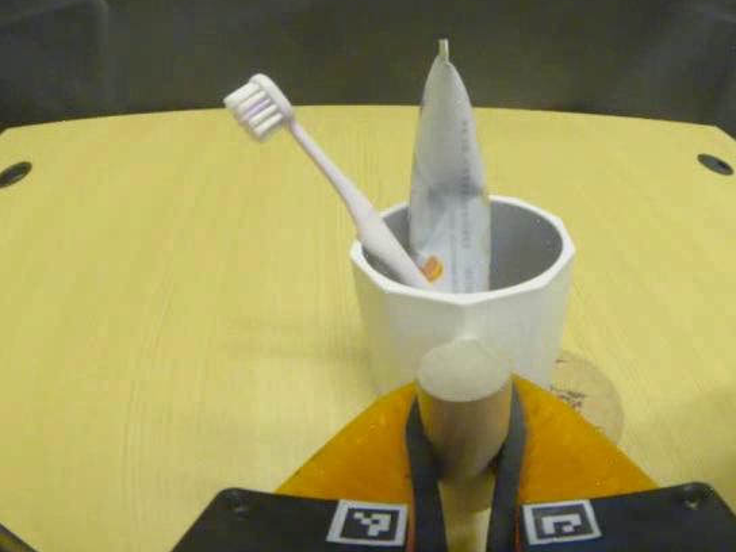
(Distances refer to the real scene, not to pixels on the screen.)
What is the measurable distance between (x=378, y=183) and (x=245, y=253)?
153 millimetres

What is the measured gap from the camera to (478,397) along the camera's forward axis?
0.299 feet

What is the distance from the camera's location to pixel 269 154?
450 millimetres

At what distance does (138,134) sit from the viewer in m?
0.504

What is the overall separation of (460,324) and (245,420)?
0.548 feet

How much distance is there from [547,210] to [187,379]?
33.3 cm

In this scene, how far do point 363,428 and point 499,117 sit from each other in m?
0.532

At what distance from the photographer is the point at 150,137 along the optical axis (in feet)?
1.630

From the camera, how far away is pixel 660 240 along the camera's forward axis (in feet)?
1.078

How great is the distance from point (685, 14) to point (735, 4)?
107 millimetres

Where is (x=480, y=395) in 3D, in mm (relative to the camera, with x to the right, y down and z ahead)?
(24, 31, 91)

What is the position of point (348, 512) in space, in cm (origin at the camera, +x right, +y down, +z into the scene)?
(-0.7, 5.6, 7.8)

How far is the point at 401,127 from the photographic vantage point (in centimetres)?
50.4

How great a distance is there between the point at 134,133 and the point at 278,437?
1.646 ft

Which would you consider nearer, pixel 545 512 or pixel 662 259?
pixel 545 512

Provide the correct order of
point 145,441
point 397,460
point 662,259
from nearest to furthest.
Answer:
point 397,460, point 145,441, point 662,259

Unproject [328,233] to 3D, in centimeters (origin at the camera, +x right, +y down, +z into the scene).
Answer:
(-3.3, -3.9, 35.2)

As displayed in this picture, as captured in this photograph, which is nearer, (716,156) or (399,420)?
(399,420)

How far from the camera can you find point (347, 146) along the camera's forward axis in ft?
1.527

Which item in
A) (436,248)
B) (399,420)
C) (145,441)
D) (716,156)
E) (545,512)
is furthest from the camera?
(716,156)

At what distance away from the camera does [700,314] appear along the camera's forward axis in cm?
26.0

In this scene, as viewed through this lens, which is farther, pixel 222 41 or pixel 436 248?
pixel 222 41

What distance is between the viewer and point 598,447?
0.093m
